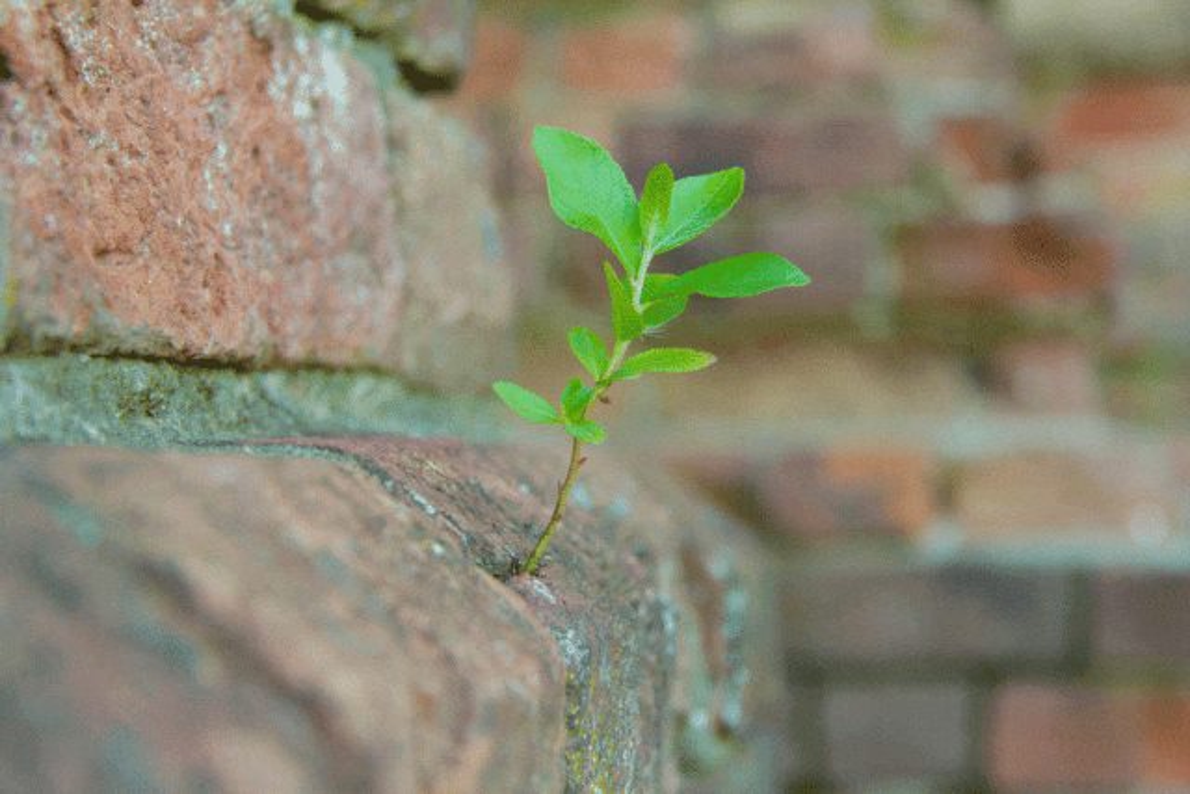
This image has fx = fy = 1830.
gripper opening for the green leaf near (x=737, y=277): 1 centimeter.
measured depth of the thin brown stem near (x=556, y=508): 48 centimeters.
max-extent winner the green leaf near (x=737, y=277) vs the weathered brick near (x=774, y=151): The weathered brick.
